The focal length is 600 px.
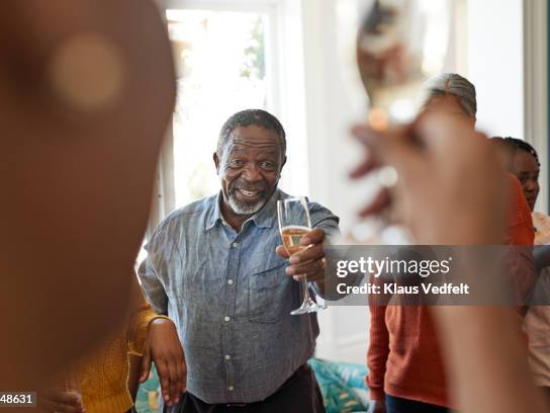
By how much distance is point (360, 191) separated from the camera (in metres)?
3.73

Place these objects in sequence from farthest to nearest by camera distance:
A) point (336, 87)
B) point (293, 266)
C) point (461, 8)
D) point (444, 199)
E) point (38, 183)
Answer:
point (336, 87) > point (461, 8) > point (293, 266) > point (444, 199) > point (38, 183)

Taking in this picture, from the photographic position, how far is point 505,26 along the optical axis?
279cm

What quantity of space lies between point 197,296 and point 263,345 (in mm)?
220

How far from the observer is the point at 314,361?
3.03 meters

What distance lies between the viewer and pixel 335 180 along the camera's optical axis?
3572 millimetres

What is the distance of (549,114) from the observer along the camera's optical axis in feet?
9.17

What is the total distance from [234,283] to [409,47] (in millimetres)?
1142

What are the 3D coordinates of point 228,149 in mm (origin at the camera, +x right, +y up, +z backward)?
(-132, 163, -1713)

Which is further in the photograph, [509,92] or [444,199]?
[509,92]

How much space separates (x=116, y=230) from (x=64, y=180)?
0.04 m

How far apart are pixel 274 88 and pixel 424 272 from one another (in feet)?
9.04

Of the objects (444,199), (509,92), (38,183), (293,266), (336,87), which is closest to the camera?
(38,183)

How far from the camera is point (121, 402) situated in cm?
123

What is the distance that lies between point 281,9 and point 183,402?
2776 mm

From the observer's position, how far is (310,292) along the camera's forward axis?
5.52 feet

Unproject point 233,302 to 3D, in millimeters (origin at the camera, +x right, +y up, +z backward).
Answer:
(-112, -255, -1601)

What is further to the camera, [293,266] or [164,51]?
[293,266]

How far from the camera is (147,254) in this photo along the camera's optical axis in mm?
1726

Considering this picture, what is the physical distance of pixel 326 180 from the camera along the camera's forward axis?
141 inches

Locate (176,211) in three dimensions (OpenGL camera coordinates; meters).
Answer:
(-0.30, -0.01, -1.81)

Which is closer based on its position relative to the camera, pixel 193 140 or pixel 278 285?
pixel 278 285

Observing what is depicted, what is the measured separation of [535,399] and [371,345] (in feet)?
4.77
